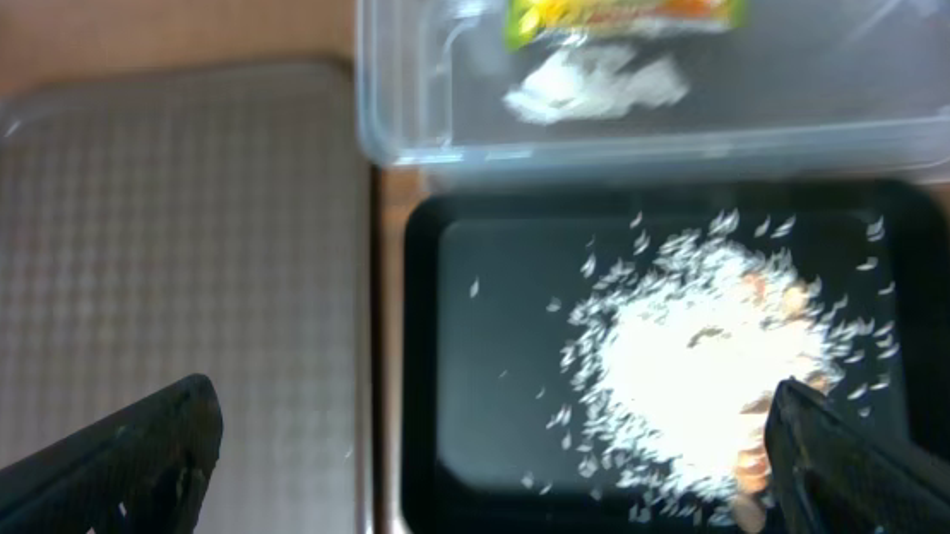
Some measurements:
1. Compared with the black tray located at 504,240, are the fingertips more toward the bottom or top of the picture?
bottom
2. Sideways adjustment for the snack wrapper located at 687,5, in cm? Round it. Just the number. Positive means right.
11
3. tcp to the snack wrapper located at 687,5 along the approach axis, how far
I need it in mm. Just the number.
266
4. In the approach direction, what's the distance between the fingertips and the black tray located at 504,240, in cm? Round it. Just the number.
23
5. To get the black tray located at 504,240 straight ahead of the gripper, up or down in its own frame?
down
